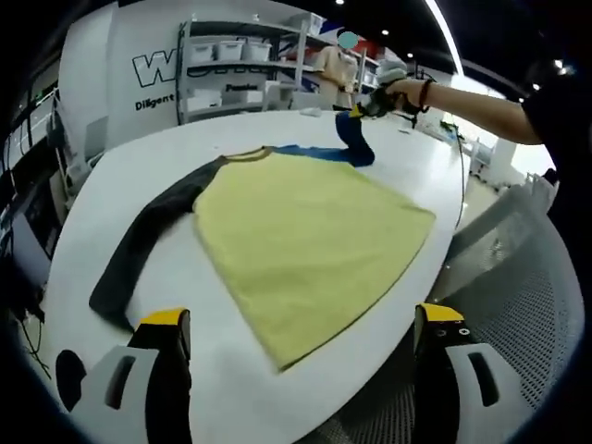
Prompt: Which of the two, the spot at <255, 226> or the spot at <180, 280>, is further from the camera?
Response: the spot at <255, 226>

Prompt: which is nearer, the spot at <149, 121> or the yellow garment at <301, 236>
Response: the yellow garment at <301, 236>

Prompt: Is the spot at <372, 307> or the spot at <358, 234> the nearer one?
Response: the spot at <372, 307>

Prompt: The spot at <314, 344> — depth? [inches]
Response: 5.8 in

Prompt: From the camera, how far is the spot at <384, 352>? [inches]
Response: 5.6 in

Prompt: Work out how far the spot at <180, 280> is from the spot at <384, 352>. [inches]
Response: 8.8 in

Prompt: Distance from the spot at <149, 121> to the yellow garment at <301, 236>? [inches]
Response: 104.0 in

